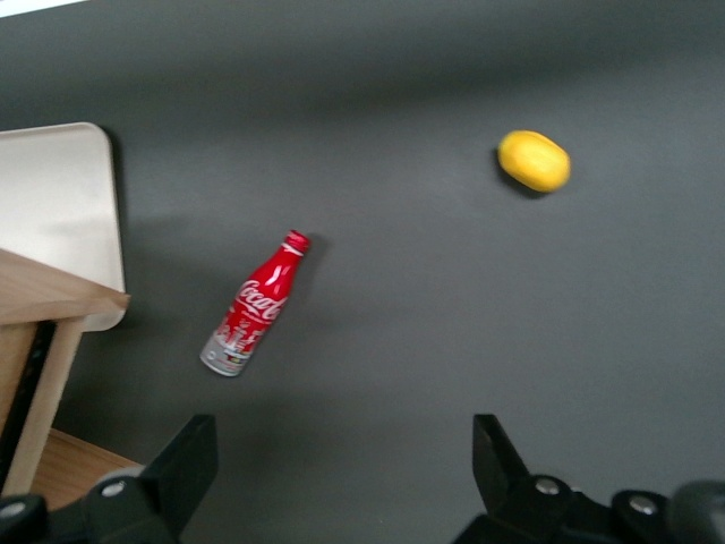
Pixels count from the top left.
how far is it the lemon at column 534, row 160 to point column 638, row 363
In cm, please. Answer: About 27.5 centimeters.
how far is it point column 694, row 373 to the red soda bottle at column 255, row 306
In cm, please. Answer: About 52.6 centimeters.
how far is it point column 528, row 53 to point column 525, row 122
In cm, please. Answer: About 8.1 centimeters.
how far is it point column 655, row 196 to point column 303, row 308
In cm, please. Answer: About 44.2 centimeters.
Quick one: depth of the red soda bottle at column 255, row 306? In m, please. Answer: About 0.508 meters.
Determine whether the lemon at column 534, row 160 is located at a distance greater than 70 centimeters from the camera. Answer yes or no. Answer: No.
